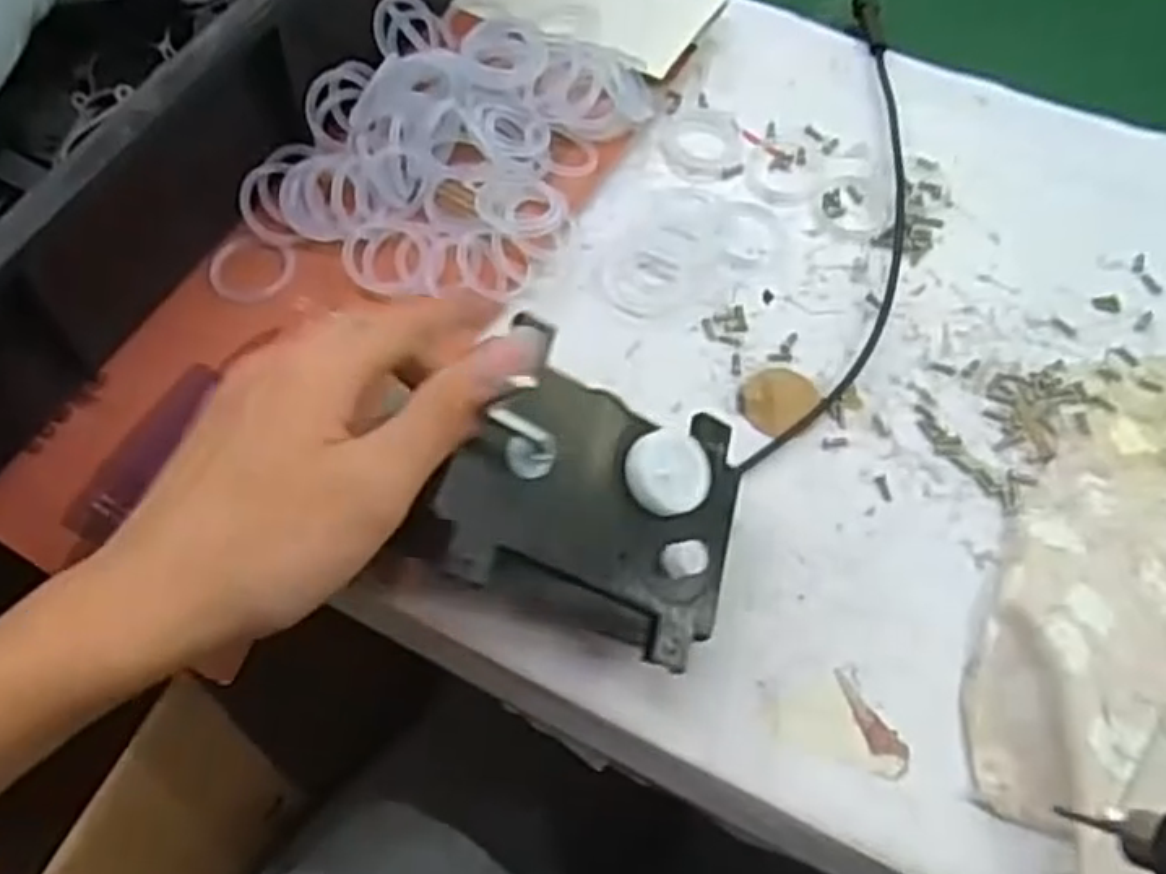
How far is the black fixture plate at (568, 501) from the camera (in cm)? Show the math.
Edges: (443, 472), (720, 592)
Physical size ~ 9.0 cm
Size in pixels = sqrt((720 - 443)**2 + (592 - 472)**2) = 302 px
Focal length ~ 1040 px
Distance from the camera = focal length * physical size / size in pixels = 1040 * 9.0 / 302 = 31.0 cm
